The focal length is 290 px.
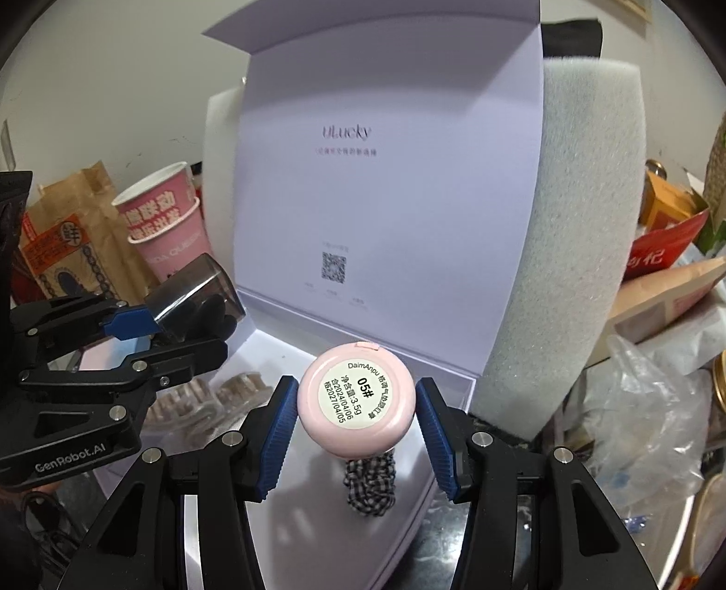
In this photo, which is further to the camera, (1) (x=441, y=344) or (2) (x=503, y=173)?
(1) (x=441, y=344)

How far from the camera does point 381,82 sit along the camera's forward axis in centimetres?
13.6

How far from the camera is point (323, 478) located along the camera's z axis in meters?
0.174

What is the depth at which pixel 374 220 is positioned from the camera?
16.6cm

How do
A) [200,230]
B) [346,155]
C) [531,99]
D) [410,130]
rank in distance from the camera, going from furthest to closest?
[200,230] → [346,155] → [410,130] → [531,99]

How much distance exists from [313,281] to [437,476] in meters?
0.157

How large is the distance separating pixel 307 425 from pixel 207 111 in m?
0.294

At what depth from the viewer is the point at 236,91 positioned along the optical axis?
18.9 centimetres

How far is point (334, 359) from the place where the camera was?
0.383ft

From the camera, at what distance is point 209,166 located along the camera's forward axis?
0.230 meters

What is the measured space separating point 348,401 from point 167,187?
23.6cm

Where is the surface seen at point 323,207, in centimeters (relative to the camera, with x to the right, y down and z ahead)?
(-2.6, -5.7, 18.0)

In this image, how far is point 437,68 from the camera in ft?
0.388

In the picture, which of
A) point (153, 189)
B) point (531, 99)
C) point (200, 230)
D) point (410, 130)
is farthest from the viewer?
point (200, 230)

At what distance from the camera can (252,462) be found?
0.218 feet

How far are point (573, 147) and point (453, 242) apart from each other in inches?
3.40

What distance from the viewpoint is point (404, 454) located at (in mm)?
183

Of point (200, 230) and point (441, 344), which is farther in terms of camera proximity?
point (200, 230)

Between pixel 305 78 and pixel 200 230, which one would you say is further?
pixel 200 230

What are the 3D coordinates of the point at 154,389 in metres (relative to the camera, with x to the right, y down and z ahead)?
(-0.087, 0.039, 0.092)

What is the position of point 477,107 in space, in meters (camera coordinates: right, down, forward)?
(0.060, -0.098, 0.117)

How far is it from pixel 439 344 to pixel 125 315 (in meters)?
0.187

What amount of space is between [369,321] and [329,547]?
6.42 inches
